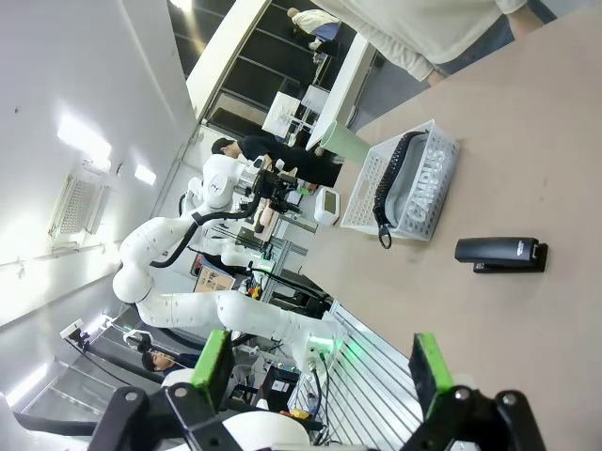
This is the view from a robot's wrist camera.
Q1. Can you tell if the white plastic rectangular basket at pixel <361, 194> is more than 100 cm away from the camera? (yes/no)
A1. No

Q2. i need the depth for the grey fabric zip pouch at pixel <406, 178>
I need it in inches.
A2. 22.7

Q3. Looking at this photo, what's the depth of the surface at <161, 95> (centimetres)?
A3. 362.0

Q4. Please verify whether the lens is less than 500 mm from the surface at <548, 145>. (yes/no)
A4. Yes

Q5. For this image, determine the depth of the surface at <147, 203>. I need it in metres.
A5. 4.920

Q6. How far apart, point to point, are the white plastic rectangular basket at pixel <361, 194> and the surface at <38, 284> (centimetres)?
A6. 286.4

